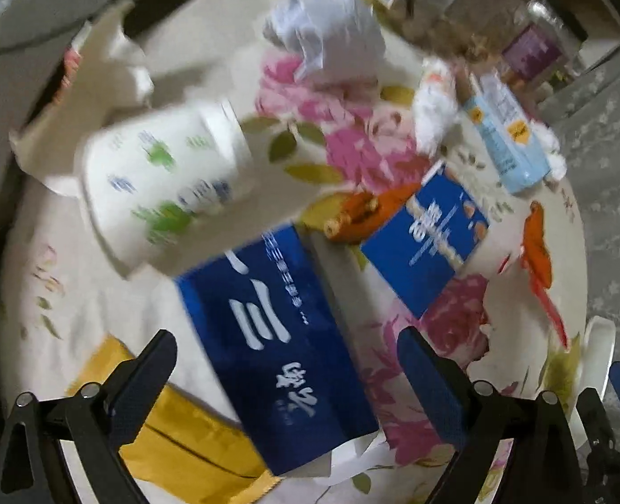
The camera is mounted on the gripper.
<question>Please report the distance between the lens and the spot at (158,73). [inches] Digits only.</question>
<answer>6.3</answer>
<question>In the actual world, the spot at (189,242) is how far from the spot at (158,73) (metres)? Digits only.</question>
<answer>0.148</answer>
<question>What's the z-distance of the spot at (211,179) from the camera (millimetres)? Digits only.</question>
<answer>110</answer>
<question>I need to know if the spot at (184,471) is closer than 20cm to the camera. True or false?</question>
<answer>true</answer>
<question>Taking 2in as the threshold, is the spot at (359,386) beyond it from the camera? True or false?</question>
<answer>true</answer>
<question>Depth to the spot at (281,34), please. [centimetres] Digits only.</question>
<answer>12.7</answer>
